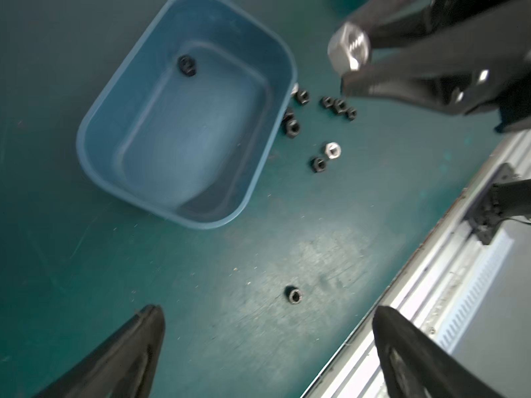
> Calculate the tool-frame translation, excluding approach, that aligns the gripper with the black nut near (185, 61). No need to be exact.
left by 11 centimetres and up by 10 centimetres
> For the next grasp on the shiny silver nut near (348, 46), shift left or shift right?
right
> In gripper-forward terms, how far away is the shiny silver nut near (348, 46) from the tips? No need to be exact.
8 centimetres
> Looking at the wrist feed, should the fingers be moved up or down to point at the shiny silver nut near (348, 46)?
up
